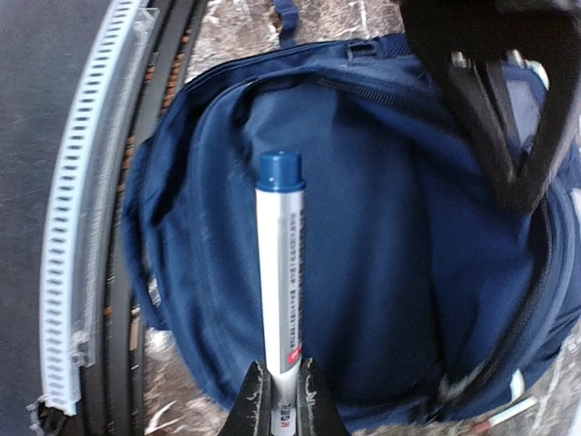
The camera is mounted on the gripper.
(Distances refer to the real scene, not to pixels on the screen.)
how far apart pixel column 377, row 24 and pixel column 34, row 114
About 42.5 cm.
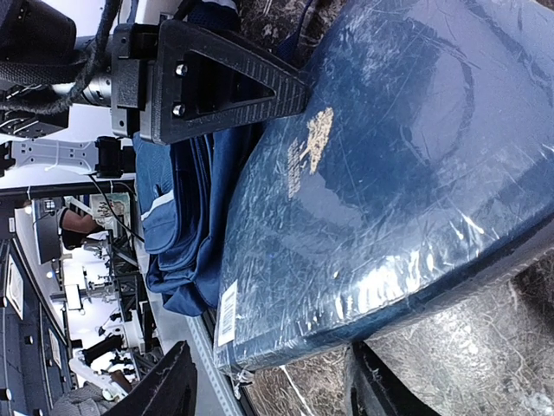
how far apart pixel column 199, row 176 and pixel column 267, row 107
About 13.1 cm.
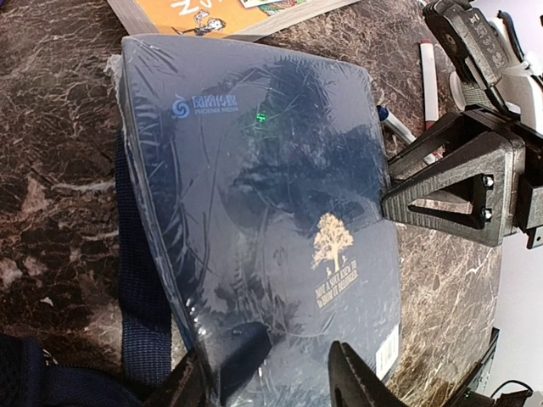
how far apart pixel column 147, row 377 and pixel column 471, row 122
About 23.6 cm.
